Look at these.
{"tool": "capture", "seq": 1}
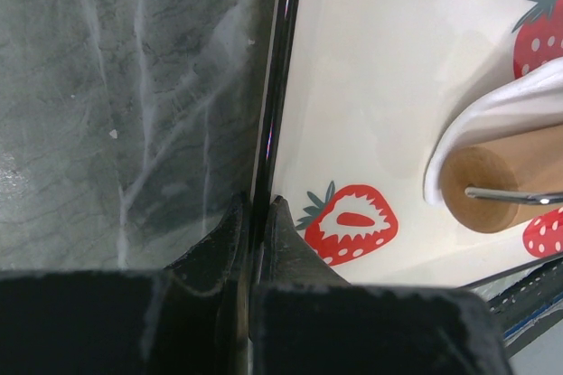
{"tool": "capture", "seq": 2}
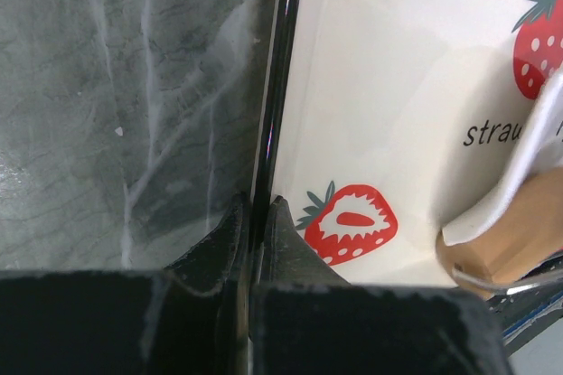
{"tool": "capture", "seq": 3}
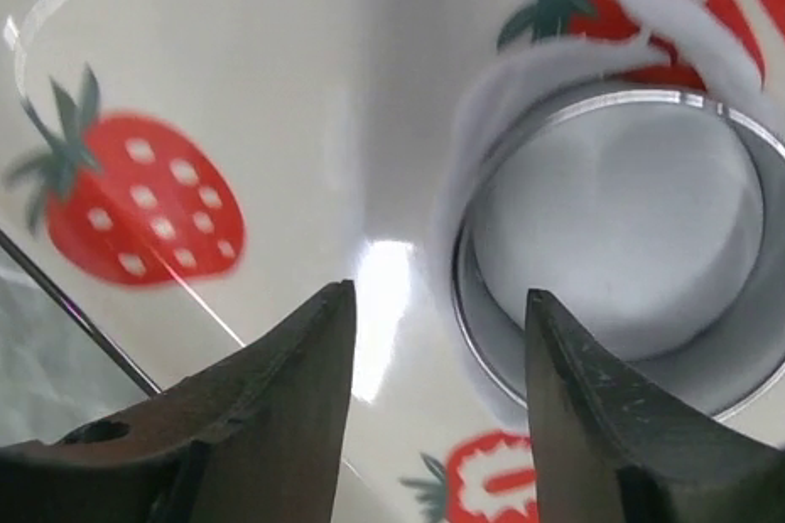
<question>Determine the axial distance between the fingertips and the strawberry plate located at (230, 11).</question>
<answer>0.069 m</answer>
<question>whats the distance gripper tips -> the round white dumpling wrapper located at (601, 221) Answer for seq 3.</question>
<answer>0.056 m</answer>
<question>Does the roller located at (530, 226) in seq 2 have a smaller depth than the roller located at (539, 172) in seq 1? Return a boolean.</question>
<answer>false</answer>
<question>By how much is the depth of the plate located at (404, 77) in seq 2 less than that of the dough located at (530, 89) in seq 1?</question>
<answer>0.027 m</answer>
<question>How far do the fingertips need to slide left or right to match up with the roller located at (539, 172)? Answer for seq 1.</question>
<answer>0.123 m to the right</answer>
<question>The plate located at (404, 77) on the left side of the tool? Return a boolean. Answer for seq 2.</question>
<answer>false</answer>
